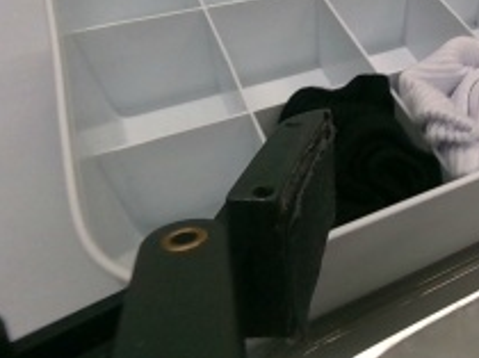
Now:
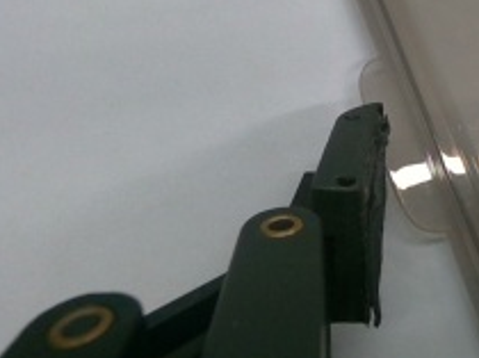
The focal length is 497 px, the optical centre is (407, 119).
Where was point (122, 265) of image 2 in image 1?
out of view
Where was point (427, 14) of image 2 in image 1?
out of view
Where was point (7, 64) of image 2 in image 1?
out of view
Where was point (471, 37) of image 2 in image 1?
out of view
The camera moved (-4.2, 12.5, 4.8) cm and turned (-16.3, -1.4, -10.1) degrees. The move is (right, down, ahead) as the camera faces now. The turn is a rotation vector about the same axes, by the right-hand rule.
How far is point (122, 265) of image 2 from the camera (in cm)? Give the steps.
Match in image 1: out of view, so can't triangulate
Depth: about 9.5 cm
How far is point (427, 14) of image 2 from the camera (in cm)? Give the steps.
Match in image 1: out of view, so can't triangulate
Depth: about 12.5 cm
